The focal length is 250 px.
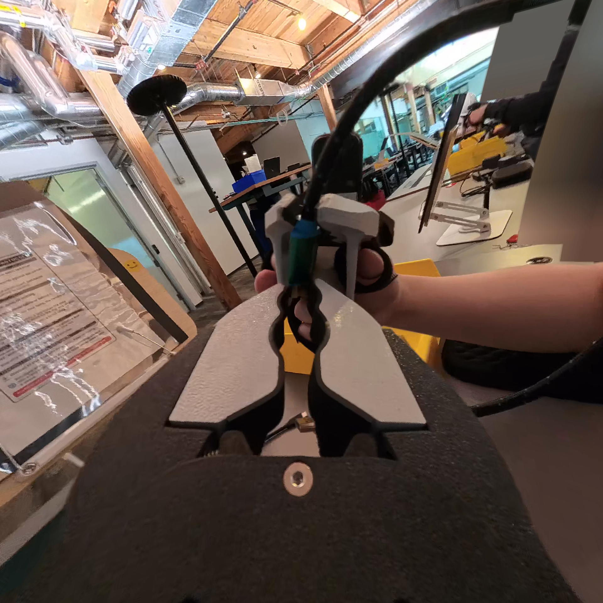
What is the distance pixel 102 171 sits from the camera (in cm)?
345.3

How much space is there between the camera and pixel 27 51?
2.27 meters

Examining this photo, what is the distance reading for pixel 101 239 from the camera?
4.04 metres

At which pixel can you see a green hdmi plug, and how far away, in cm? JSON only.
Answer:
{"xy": [300, 258], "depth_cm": 12.2}

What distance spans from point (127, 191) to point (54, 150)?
800mm

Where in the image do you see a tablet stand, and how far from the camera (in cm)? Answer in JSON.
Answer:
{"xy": [469, 225], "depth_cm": 74.7}

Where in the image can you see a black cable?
(345,127)

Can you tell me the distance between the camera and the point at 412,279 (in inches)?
10.61

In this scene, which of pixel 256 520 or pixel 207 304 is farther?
pixel 207 304

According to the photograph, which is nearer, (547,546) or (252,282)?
(547,546)

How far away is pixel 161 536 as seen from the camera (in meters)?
0.04

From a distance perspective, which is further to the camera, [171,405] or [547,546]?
[547,546]

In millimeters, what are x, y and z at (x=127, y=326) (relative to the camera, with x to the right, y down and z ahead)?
(-282, 41, 411)

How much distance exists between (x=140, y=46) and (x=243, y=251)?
201.7 cm

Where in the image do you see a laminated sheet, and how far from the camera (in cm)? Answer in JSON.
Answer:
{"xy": [65, 326], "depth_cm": 36.6}

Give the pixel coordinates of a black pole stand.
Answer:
(202, 182)

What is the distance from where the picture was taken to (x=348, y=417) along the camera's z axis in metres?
0.07

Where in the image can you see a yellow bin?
(414, 270)

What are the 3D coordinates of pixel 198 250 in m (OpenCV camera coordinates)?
(-1.229, -0.606, 3.004)

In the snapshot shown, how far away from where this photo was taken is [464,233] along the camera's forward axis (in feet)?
2.59

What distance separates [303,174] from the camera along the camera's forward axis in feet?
9.87

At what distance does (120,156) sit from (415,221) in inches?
174.33

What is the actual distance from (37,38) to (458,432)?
164.58 inches
